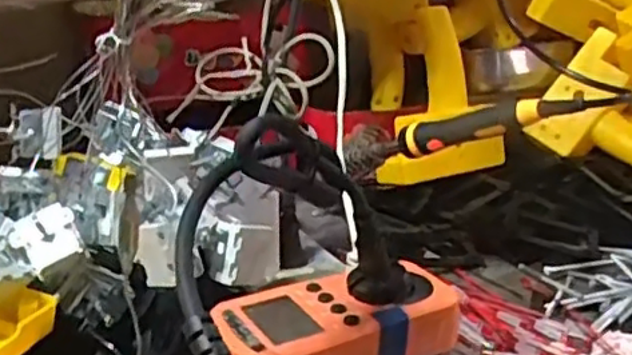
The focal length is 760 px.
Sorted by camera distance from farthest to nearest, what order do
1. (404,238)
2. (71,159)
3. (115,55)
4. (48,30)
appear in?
(48,30), (404,238), (71,159), (115,55)

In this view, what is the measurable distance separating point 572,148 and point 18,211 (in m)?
0.509

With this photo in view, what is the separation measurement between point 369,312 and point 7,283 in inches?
7.65

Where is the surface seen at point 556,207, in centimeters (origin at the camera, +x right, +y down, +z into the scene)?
(20.8, 2.6, 64.7)

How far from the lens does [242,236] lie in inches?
17.43

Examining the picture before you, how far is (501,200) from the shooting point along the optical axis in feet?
2.165

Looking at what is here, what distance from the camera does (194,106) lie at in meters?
0.661

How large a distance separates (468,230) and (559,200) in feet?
0.310

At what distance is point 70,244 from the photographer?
44.1 cm

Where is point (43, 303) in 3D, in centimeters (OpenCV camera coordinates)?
(-15.2, 7.0, 42.5)

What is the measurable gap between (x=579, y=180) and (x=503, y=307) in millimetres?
217

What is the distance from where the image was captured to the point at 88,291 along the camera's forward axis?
0.453 metres

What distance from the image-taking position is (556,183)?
26.89 inches

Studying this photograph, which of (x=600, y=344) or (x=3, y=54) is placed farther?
(x=3, y=54)

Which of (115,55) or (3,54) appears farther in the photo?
(3,54)

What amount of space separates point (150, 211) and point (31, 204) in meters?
0.081

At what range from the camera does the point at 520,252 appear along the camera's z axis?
1.971 ft

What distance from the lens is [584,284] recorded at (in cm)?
55.0

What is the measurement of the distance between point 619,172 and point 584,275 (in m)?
0.180

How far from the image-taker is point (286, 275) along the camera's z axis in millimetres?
509

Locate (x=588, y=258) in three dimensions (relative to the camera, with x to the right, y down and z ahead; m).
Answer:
(0.216, 0.064, 0.592)

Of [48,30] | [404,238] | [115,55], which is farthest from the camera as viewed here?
[48,30]

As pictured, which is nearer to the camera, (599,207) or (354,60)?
(599,207)
